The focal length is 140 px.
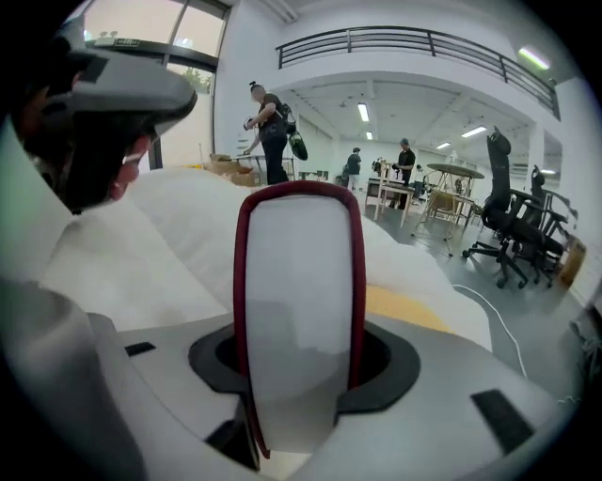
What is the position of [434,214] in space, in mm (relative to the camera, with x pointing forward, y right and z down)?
(2115, 2492, -476)

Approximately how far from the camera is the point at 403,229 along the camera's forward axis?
1371 millimetres

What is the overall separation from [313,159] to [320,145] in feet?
2.655

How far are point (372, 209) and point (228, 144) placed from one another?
9.135 feet

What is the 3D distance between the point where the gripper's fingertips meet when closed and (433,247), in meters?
1.476

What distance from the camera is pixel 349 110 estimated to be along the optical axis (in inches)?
136.97

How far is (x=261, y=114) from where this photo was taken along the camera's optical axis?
1310mm

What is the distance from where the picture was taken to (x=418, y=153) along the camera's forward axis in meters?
4.906

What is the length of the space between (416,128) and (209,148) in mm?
6170

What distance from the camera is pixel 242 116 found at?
80.17 inches

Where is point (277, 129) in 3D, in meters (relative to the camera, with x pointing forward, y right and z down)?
(1.458, -0.317, -1.347)

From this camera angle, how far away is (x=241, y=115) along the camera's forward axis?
6.559 feet

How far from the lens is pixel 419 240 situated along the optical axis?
1.124 m

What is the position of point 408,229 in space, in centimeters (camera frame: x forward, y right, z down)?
(139.4, 119.7, -11.3)

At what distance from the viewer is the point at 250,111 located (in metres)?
2.118

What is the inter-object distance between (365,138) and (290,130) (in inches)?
234.42

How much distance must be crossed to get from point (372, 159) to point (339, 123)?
7.605 feet

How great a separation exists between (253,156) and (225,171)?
1.564ft

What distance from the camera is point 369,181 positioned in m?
2.275
